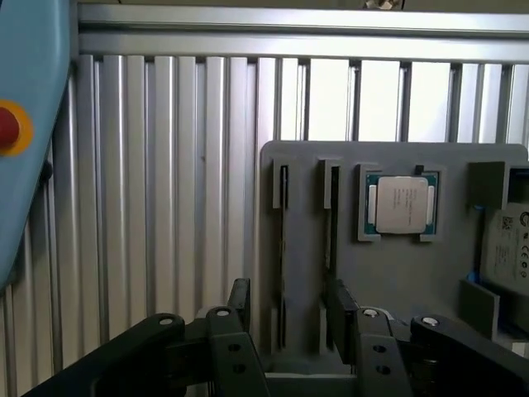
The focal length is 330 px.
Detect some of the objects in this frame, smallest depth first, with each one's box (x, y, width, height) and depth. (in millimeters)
silver CPU processor: [368, 176, 67, 58], 239 mm
gray plastic tray: [259, 141, 268, 213], 258 mm

